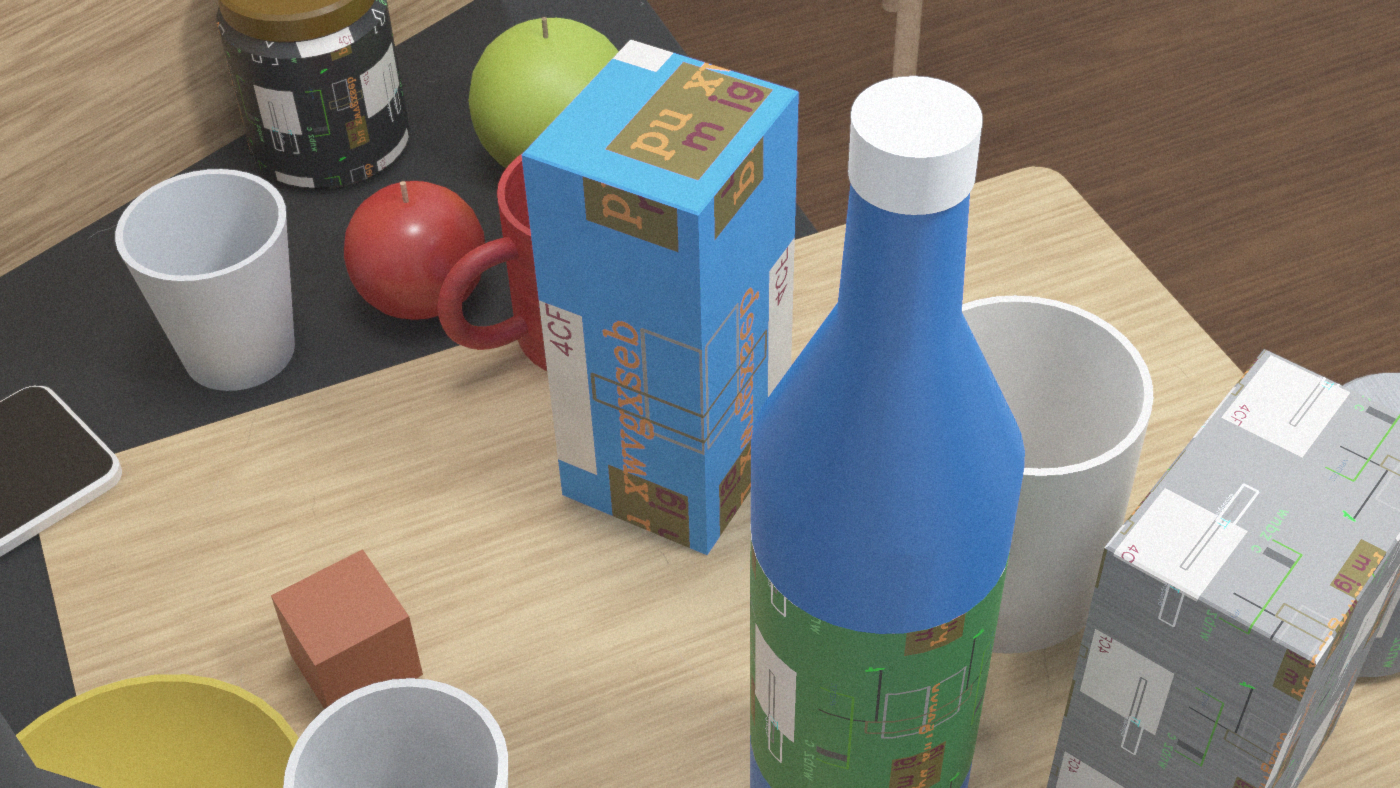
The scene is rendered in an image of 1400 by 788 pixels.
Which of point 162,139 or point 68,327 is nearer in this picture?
point 68,327

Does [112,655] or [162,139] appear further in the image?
[162,139]

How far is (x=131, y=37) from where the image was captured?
807mm

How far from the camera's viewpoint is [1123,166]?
7.298ft

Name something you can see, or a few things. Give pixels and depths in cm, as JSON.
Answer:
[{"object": "cup", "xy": [229, 305], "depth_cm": 72.1}, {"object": "bottle", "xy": [884, 482], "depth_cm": 45.3}]

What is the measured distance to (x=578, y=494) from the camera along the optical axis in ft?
2.34

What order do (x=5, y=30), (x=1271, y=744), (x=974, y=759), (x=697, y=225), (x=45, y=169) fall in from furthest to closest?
(x=45, y=169), (x=5, y=30), (x=974, y=759), (x=697, y=225), (x=1271, y=744)

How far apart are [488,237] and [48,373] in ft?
0.68

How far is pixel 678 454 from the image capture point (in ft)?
2.16

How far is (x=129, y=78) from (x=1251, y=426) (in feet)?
1.79

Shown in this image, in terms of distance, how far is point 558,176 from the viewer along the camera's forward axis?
1.924 ft

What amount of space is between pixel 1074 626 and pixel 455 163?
391 mm

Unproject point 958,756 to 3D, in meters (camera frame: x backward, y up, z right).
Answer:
(-0.557, -0.115, 0.082)

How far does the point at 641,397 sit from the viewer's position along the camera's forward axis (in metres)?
0.65

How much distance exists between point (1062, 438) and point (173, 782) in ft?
1.17

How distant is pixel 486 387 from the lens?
0.76 metres

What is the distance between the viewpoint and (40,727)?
1.993ft

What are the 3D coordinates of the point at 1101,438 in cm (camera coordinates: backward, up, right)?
(-66.5, -1.7, 15.3)
